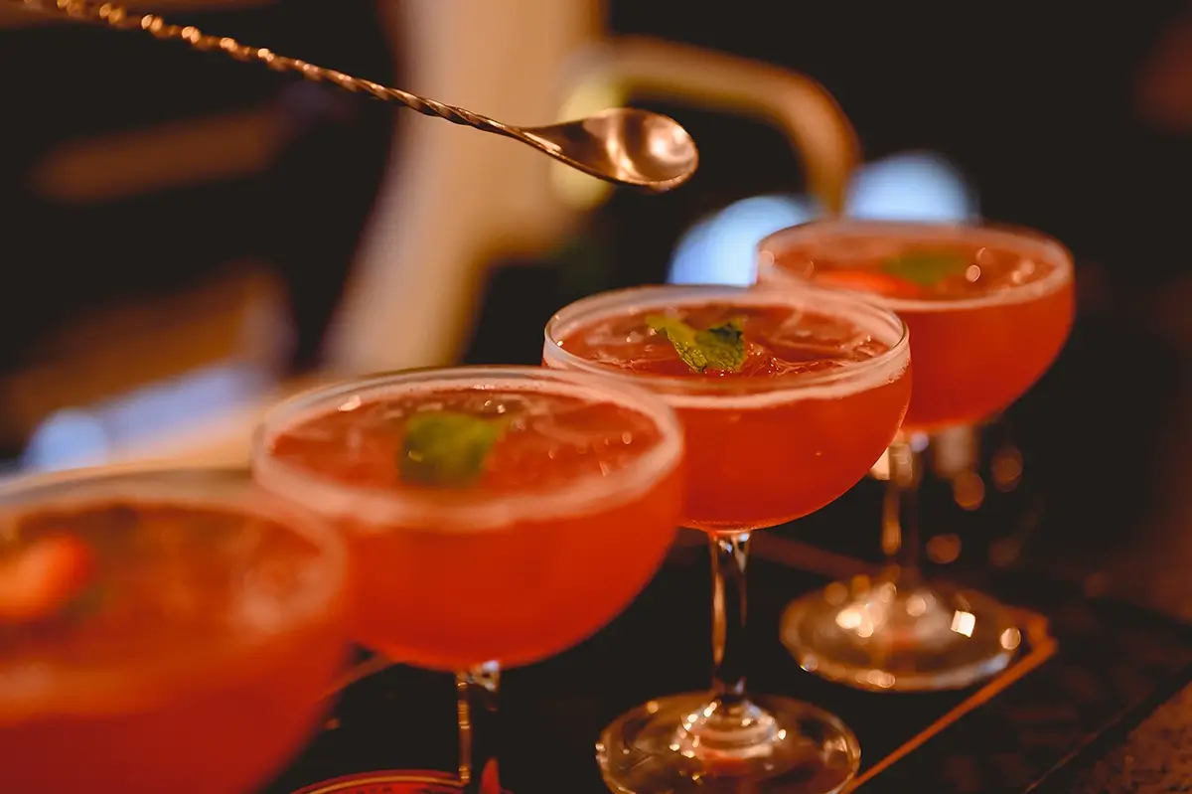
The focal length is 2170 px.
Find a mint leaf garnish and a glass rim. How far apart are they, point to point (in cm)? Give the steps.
Mint leaf garnish: at (447, 447), depth ≈ 46.8 cm
Glass rim: at (463, 505), depth ≈ 45.1 cm
Gap across the image ≈ 1.2 cm
Depth gap = 46.8 - 45.1 = 1.7 cm
Straight-line distance = √(gap across the image² + depth gap²) = √(1.2² + 1.7²) = 2.1 cm
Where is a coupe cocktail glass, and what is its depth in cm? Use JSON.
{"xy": [959, 382], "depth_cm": 61.7}
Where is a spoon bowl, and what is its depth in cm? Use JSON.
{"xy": [621, 148], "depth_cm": 58.8}
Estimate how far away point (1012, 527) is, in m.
0.735
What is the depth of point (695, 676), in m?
0.615
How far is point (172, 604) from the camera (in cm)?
42.8
